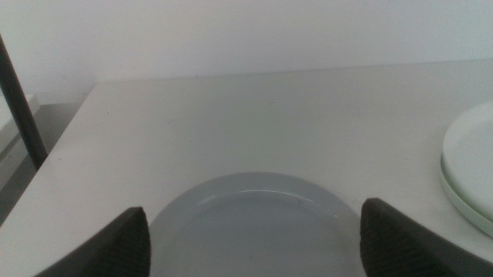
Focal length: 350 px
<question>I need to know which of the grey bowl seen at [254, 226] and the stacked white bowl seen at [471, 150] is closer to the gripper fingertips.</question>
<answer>The grey bowl.</answer>
